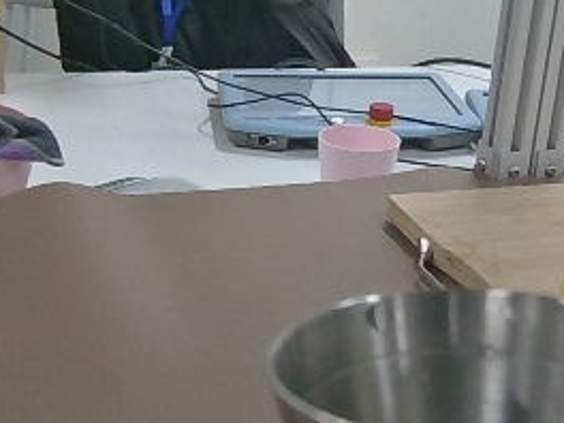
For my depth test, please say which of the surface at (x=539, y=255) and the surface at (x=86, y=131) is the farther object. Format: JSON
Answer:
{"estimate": "surface at (x=86, y=131)"}
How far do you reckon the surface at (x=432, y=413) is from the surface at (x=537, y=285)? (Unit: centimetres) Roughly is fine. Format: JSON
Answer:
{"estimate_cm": 43}
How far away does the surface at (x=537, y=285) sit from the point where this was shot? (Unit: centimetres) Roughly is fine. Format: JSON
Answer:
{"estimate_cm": 56}
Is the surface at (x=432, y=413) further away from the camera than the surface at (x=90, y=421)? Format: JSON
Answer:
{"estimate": false}
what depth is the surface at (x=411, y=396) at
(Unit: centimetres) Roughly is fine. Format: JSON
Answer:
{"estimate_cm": 15}
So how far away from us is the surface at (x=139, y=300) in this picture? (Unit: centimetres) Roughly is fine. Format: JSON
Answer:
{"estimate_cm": 56}
